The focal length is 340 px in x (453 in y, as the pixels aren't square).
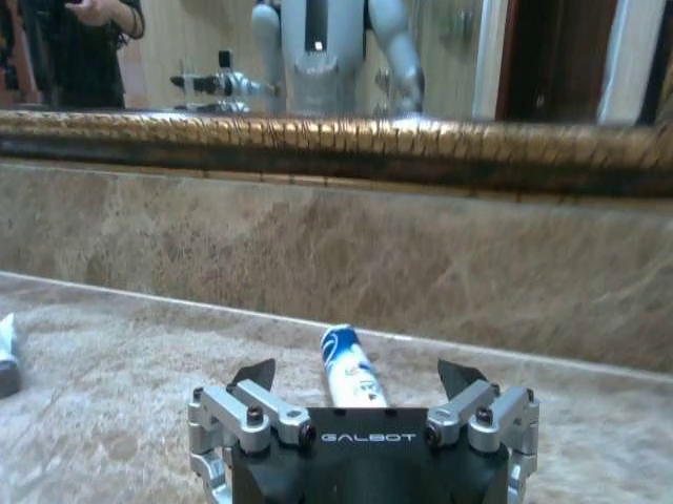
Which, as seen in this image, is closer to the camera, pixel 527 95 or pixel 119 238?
pixel 119 238

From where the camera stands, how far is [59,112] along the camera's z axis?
0.432 m

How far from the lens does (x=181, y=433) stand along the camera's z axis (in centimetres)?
26.9

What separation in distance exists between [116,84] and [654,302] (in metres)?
1.851

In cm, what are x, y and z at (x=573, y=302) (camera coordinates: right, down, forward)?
(22.3, 3.1, 32.4)

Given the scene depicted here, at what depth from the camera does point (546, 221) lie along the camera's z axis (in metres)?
0.320

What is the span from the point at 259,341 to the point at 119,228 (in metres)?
0.235

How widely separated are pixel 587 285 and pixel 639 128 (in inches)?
4.25

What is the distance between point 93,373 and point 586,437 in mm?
436

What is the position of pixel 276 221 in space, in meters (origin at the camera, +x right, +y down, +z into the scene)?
(-0.073, -0.032, 0.389)

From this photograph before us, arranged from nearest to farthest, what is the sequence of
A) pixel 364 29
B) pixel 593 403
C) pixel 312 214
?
pixel 593 403 < pixel 312 214 < pixel 364 29

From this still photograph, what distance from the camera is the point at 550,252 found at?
0.323 m

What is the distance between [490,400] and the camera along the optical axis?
0.143 m

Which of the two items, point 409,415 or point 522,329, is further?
point 522,329

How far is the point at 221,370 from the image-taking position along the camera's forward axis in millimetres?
332

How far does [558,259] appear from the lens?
0.322 meters

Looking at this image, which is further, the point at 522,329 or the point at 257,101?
the point at 257,101

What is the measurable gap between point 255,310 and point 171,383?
0.392 feet

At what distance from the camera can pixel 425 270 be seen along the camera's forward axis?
357mm

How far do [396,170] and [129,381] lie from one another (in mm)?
297

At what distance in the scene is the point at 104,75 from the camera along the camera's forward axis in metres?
1.430

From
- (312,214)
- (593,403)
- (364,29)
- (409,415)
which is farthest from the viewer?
(364,29)

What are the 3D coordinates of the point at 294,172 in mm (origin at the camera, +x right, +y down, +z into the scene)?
(-49, -71, 374)
